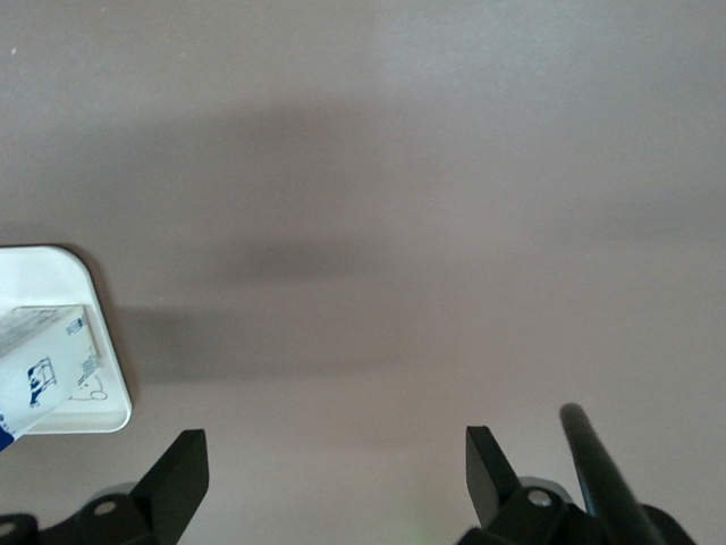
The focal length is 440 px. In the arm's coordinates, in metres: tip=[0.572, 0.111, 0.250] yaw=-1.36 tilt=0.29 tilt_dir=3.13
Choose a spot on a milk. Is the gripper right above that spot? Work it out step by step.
Milk: at (34, 365)
Where the gripper would land: (368, 231)
Gap right in the image ~ -0.285 m
Gap up in the image ~ -0.094 m
Image right, in the arm's axes = (cos(yaw), sin(yaw)) = (cos(-1.36), sin(-1.36)) = (0.209, -0.978)
Image up, in the arm's axes = (-sin(yaw), cos(yaw)) = (0.978, 0.209)
Move = gap right * image right + gap up * image up = -0.285 * (0.209, -0.978) + (-0.094) * (0.978, 0.209) = (-0.151, 0.259) m
Goal = tip + move = (0.572, 0.111) + (-0.151, 0.259) = (0.421, 0.370) m
Distance to move = sqrt((-0.151)**2 + 0.259**2) = 0.300 m
Lined up (within 0.02 m)? 0.300 >= 0.02, so no
